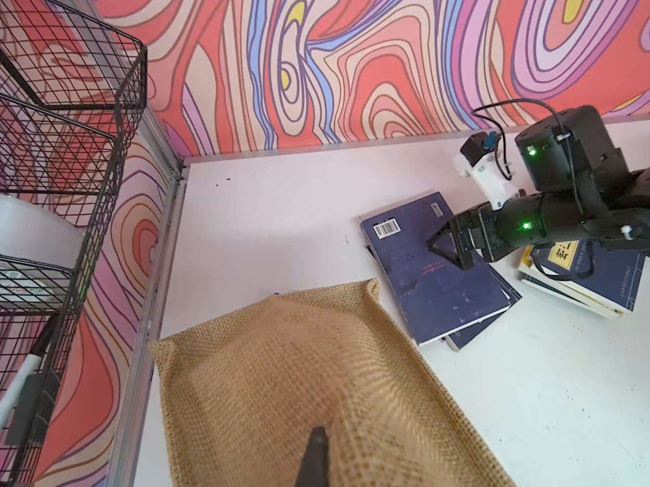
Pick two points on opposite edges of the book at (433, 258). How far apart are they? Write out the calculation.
Physical size ≈ 19.9 cm
Edge pixels: (407, 203), (465, 327)
Size in the image = sqrt((465 - 407)^2 + (327 - 203)^2) = 137 px
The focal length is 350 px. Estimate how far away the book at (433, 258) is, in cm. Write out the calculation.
Depth = focal length * physical size / size in the image = 350 * 19.9 / 137 = 50.8 cm
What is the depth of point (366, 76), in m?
0.638
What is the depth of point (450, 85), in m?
0.665
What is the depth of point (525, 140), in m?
0.375
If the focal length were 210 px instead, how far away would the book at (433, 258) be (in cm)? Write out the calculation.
Depth = focal length * physical size / size in the image = 210 * 19.9 / 137 = 30.5 cm
